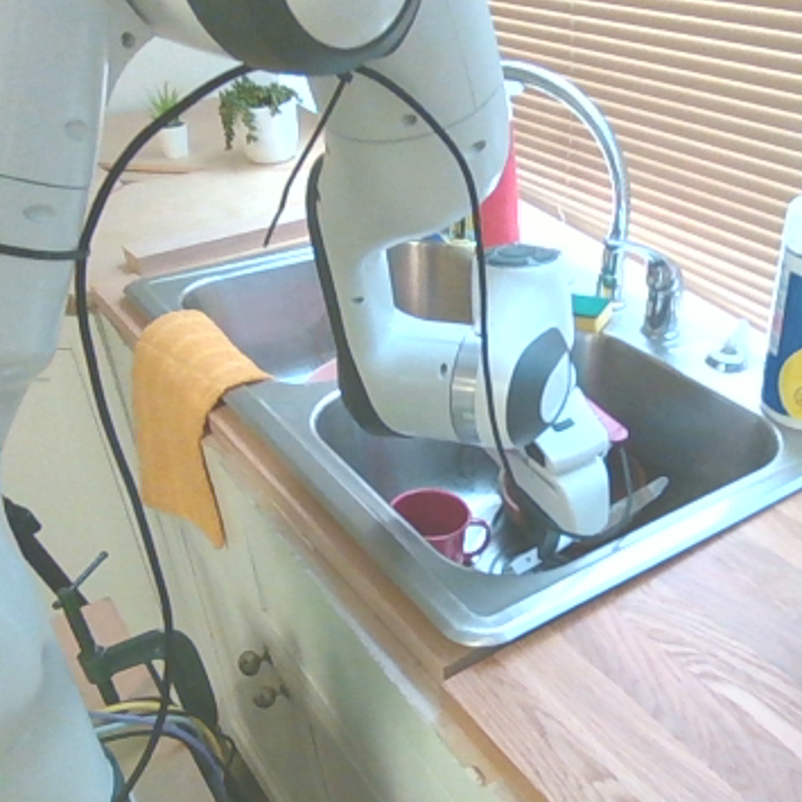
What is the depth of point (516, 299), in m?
0.70
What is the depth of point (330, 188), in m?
0.55
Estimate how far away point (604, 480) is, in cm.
80.1
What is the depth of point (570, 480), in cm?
78.9
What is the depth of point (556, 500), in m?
0.83
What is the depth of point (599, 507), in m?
0.81
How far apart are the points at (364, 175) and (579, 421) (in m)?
0.33
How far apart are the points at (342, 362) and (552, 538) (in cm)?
30.6
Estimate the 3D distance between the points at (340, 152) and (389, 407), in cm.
24.3
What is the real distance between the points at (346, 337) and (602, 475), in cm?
25.3
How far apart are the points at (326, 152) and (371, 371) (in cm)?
22.0
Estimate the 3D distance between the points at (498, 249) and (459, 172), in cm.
19.1
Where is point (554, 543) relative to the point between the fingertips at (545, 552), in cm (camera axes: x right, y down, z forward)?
0.9, -1.1, -2.8
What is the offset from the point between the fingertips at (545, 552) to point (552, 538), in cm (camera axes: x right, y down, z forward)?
0.6, -1.6, -3.6
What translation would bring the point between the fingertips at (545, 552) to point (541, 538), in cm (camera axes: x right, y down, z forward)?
-0.5, -1.6, -3.8
